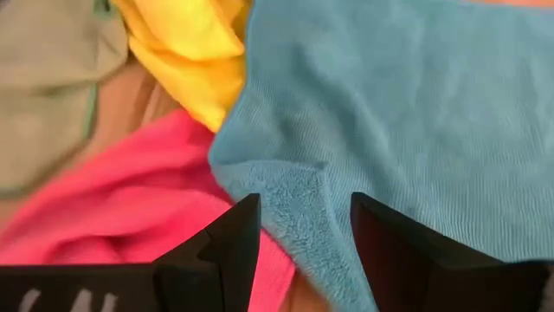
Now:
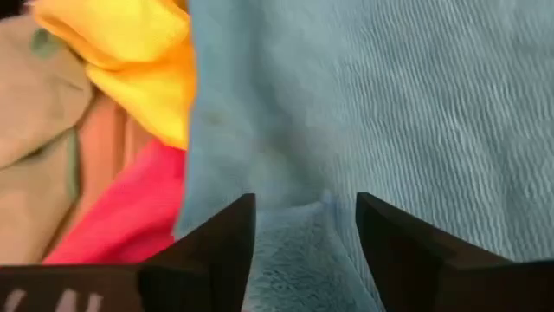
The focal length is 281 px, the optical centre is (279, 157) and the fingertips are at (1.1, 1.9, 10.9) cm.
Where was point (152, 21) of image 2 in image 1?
[211, 36]
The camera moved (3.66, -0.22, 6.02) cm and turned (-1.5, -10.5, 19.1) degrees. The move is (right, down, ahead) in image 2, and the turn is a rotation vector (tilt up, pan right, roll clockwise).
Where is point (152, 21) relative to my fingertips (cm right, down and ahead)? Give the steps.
In image 1: (211, 36)
Lens distortion: small
Corrected for the turn = (211, 36) rotated by (1.5, 10.5, -19.1) degrees = (227, 52)
Parallax in x = 227 - 152 = 75 px
Pixels from centre = 227 - 279 = -52 px
Depth = (focal length × move right - pixels from centre × move ahead) / parallax = (281 × 3.66 - (-52) × 6.02) / 75 = (1028.46 - (-313.04)) / 75 = 1341.5 / 75 = 17.9 cm
Right of the camera = (x - centre x) × depth / focal length = (152 - 279) × 17.9 / 281 = -8.1 cm
Down from the camera = (y - centre y) × depth / focal length = (21 - 157) × 17.9 / 281 = -8.7 cm
Offset = (right, down, depth) - fingertips = (-8.1, -8.7, 17.9) - (1.1, 1.9, 10.9) = (-9.2, -10.6, 7.0) cm
If I closed now, would that point be between the fingertips? no
